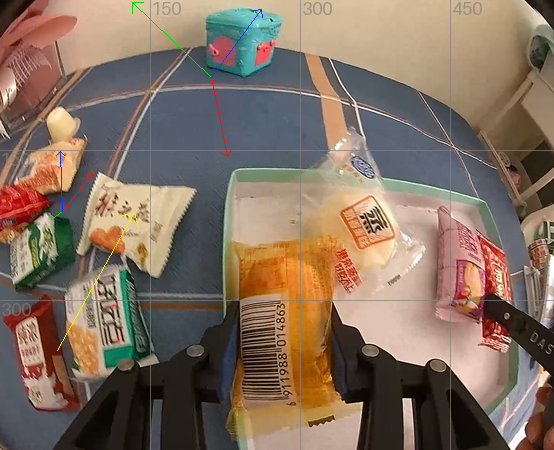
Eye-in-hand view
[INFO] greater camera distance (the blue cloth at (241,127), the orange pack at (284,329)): blue cloth
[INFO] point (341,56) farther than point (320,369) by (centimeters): 24.9
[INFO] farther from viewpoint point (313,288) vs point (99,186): point (99,186)
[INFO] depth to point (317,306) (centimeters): 9.8
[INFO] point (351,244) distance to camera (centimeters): 13.1
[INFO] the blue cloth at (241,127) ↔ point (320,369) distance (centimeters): 20.4
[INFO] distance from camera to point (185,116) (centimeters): 20.5
